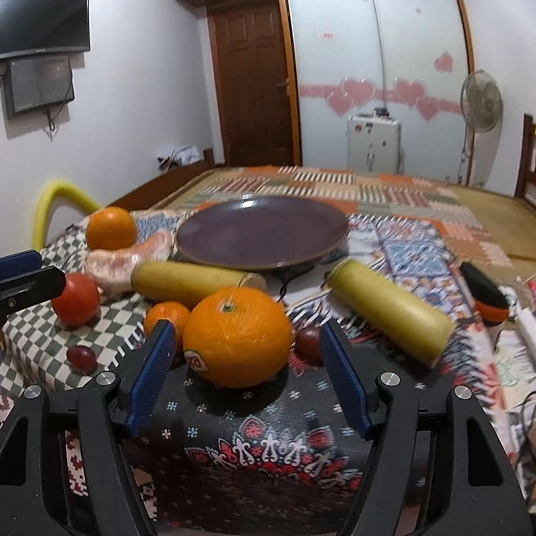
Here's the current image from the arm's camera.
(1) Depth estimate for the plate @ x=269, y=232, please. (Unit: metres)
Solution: 0.311 m
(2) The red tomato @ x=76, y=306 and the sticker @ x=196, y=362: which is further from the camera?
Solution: The red tomato
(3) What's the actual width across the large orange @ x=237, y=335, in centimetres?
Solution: 5.9 cm
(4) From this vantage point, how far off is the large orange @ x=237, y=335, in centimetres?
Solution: 12.9 cm
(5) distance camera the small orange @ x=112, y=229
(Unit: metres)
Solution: 0.280 m
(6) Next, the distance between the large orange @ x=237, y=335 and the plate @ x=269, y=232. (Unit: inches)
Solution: 7.8 in
